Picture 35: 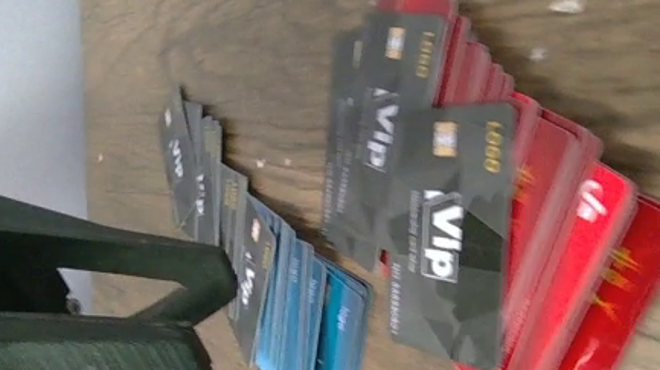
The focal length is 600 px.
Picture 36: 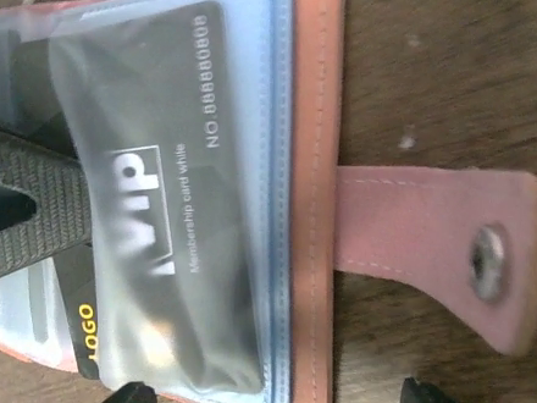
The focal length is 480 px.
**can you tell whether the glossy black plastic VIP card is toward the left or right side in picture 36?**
Left

